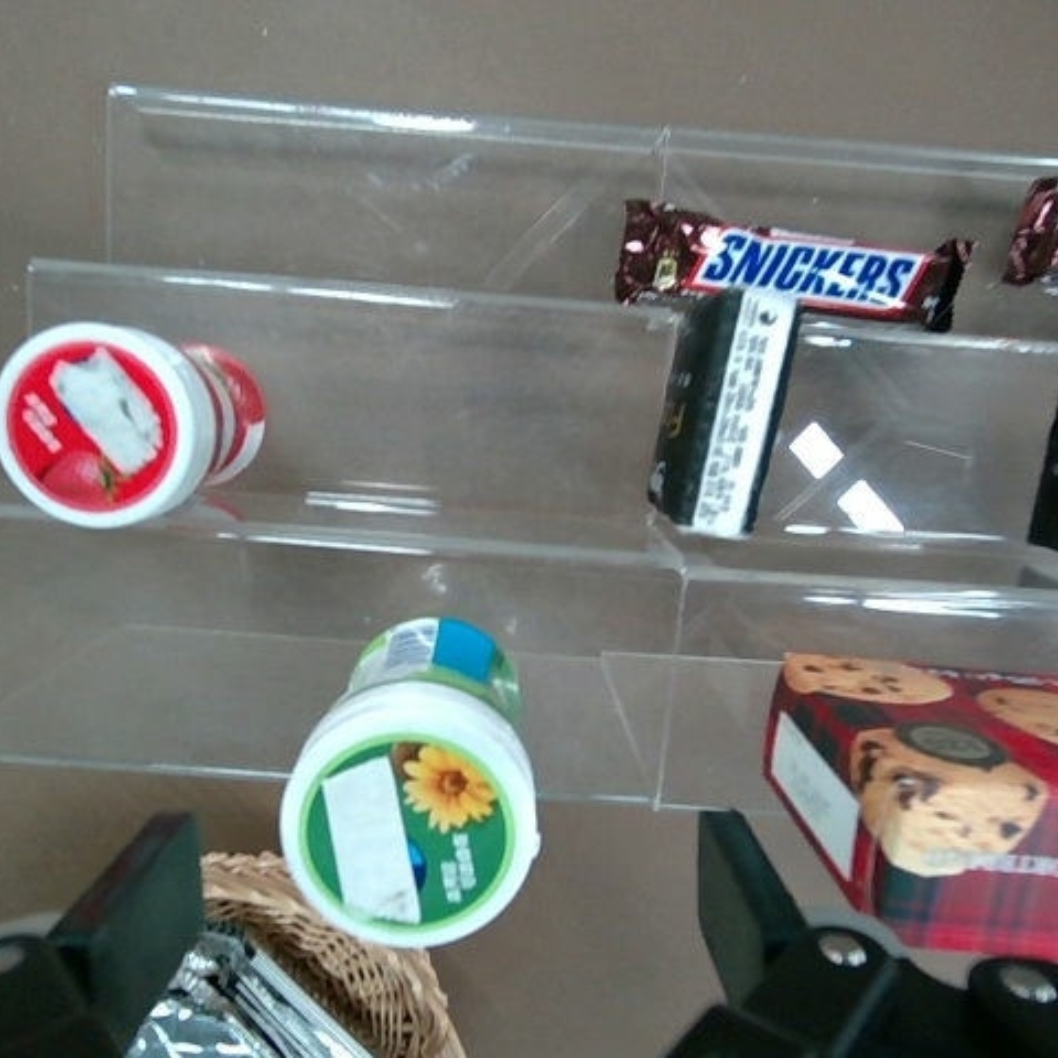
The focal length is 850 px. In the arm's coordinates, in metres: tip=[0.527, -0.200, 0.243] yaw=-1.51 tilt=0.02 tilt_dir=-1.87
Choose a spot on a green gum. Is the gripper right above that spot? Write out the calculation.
Green gum: at (415, 825)
Where the gripper would land: (457, 771)
Offset right in the image ≈ -0.009 m
Offset up in the image ≈ -0.011 m
Image right, in the arm's axes = (cos(yaw), sin(yaw)) = (cos(-1.51), sin(-1.51)) = (0.061, -0.998)
Image up, in the arm's axes = (-sin(yaw), cos(yaw)) = (0.998, 0.061)
Move = offset right × image right + offset up × image up = -0.009 × (0.061, -0.998) + (-0.011) × (0.998, 0.061) = (-0.012, 0.008) m
Target = tip + move = (0.527, -0.200) + (-0.012, 0.008) = (0.515, -0.192) m
Distance to move = √((-0.012)² + 0.008²) = 0.014 m
Lined up (within 0.02 m)? 0.014 < 0.02, so yes
